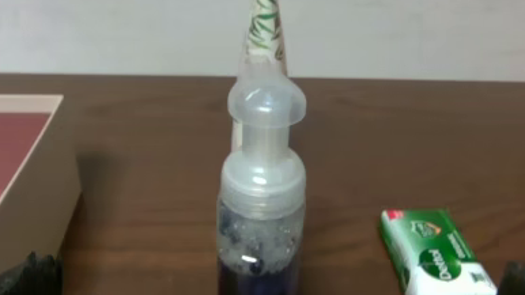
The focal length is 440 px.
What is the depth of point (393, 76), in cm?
64.4
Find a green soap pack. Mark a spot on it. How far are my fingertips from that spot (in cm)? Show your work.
Where the fingertips would meet: pixel (276, 294), depth ≈ 9.5 cm
Green soap pack: pixel (449, 288), depth ≈ 28.1 cm
Ahead = object depth − fingertip depth = 28.1 − 9.5 = 18.6 cm
Right of the fingertips ≈ 11.0 cm
Down from the fingertips ≈ 6.5 cm
Distance = √(ahead² + right² + down²) = √(18.6² + 11.0² + 6.5²) = 22.6 cm
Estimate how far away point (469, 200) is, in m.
0.406
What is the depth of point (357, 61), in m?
0.626
